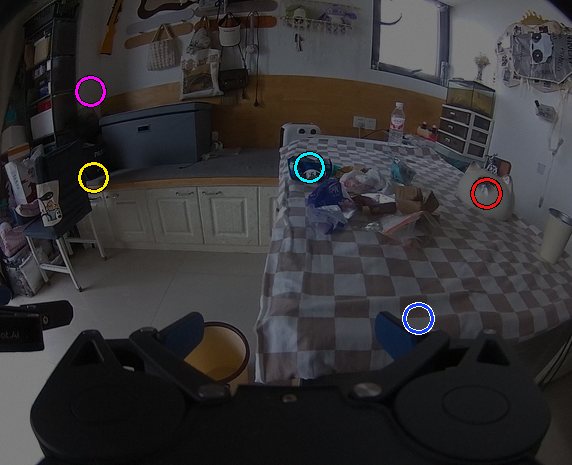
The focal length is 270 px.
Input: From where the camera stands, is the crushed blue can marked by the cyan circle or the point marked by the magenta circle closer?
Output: the crushed blue can marked by the cyan circle
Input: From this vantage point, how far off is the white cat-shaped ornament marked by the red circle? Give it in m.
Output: roughly 0.52 metres
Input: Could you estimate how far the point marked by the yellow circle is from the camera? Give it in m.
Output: roughly 1.33 metres
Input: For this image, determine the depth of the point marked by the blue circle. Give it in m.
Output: roughly 0.27 metres
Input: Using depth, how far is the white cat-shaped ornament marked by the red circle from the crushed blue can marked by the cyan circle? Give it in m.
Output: roughly 0.45 metres
